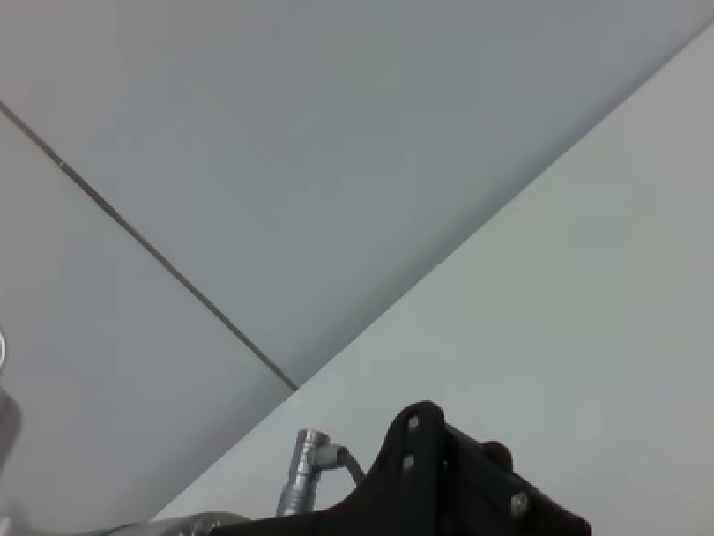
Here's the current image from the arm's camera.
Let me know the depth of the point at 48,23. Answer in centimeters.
61.2 cm
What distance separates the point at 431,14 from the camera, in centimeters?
68.1 cm
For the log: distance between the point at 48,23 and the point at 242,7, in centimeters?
11.1 cm
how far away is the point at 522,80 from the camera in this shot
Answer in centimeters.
71.8 cm
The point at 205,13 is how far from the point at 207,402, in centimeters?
26.0 cm
